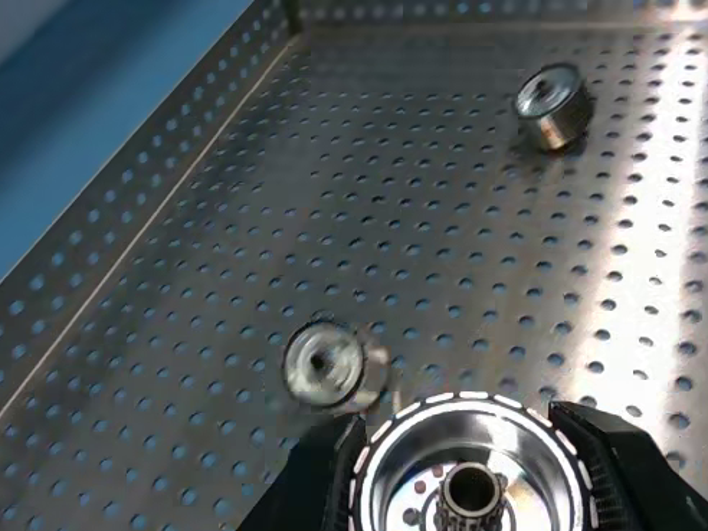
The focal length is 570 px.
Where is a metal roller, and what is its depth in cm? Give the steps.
Position in the image: (554, 107)
Opposite edges: (522, 123), (587, 90)
Size in the image = √((587 - 522)² + (123 - 90)²) = 73 px
True size ≈ 4.3 cm
Distance from the camera = focal length · true size / size in the image = 570 · 4.3 / 73 = 33.6 cm
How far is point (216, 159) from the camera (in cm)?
44.4
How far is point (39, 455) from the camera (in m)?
0.318
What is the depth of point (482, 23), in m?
0.461
